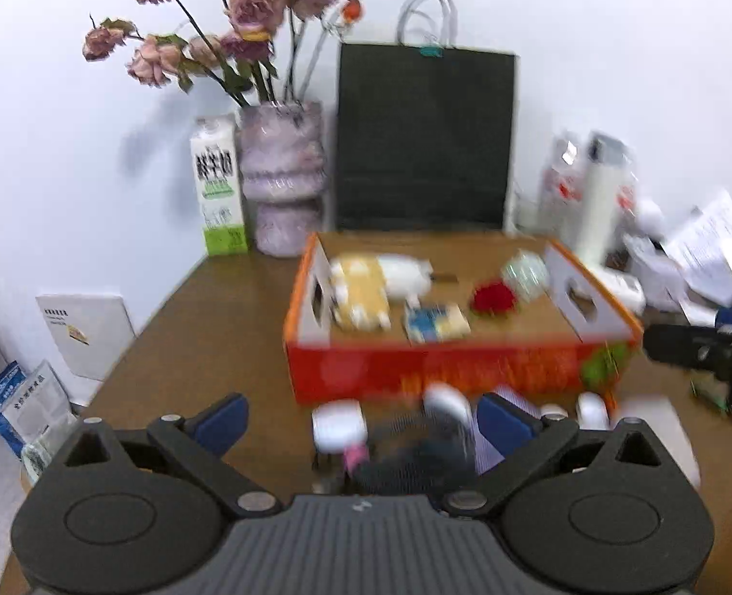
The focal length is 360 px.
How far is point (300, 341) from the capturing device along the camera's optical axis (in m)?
0.262

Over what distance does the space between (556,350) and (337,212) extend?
0.365 metres

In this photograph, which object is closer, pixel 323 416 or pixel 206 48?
pixel 323 416

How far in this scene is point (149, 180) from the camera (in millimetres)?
610

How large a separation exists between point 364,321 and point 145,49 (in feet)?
1.388

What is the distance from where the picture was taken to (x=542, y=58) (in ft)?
1.508

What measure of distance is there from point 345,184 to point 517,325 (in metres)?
0.303

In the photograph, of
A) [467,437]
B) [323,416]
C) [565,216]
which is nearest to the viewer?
[467,437]

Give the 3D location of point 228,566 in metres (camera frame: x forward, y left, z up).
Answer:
(0.039, 0.020, -0.040)

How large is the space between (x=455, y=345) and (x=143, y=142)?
2.254 ft

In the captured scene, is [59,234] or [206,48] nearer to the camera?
[206,48]

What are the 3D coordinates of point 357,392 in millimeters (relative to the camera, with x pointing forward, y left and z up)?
(287, 7, -77)

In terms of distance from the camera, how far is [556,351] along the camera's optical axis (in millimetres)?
266

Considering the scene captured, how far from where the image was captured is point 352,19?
0.987 feet

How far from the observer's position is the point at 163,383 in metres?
0.316

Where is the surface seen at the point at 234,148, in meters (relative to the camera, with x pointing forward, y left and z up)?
(0.493, 0.200, 0.229)

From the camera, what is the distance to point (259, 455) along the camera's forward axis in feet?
0.832

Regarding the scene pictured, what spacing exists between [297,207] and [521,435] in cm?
48.7

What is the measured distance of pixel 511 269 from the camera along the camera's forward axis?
432 mm

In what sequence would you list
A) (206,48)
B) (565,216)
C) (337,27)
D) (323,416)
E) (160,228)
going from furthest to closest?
(160,228), (565,216), (206,48), (337,27), (323,416)

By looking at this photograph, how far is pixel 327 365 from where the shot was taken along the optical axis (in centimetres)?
26.8

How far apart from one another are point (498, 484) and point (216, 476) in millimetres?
59

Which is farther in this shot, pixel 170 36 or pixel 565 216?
pixel 565 216
